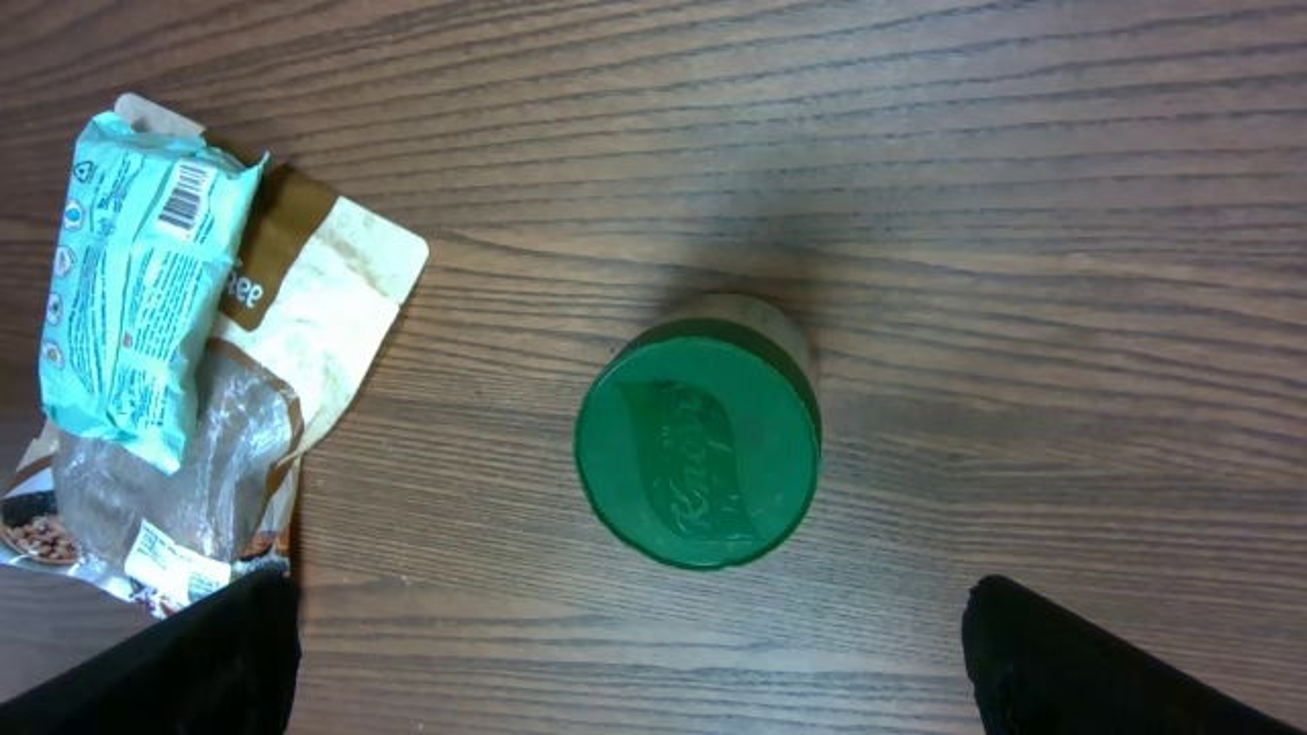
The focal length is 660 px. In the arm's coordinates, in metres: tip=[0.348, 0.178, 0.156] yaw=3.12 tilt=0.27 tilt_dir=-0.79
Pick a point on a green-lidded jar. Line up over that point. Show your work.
Green-lidded jar: at (701, 415)
Where the gripper would land: (709, 430)
Gap right in the picture ≈ -0.002 m
Gap up in the picture ≈ 0.004 m
Picture right, in the arm's axes = (cos(yaw), sin(yaw)) = (cos(3.12), sin(3.12)) = (-1.000, 0.022)
Picture up, in the arm's axes = (-sin(yaw), cos(yaw)) = (-0.022, -1.000)
Move = gap right · picture right + gap up · picture up = -0.002 · (-1.000, 0.022) + 0.004 · (-0.022, -1.000) = (0.002, -0.004) m
Target = tip + move = (0.348, 0.178) + (0.002, -0.004) = (0.350, 0.174) m
Length of the move = √(0.002² + (-0.004)²) = 0.004 m
Lined up before moving (within 0.02 m)? 0.004 < 0.02, so yes
